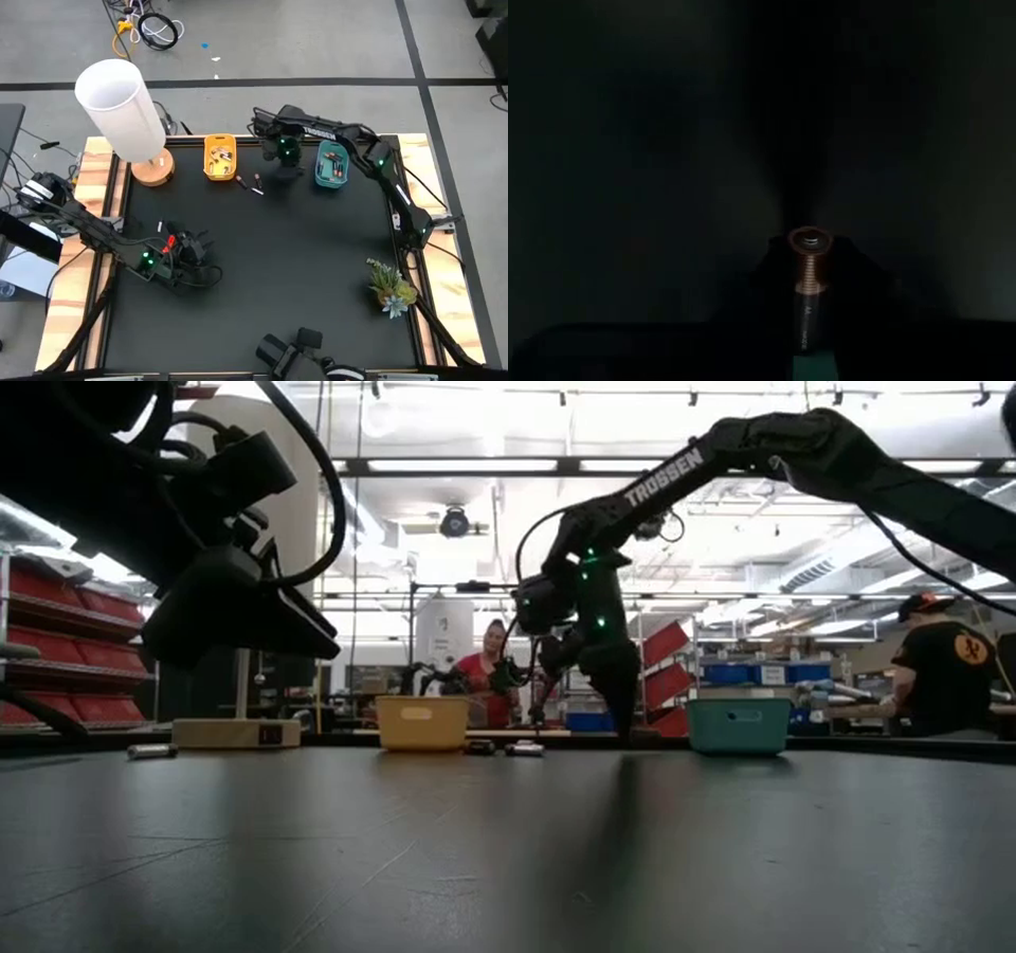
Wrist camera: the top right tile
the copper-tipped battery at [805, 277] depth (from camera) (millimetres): 89
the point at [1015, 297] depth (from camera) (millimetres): 151
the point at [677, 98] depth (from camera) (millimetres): 111
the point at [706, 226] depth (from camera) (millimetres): 136
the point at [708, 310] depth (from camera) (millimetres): 160
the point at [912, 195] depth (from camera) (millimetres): 127
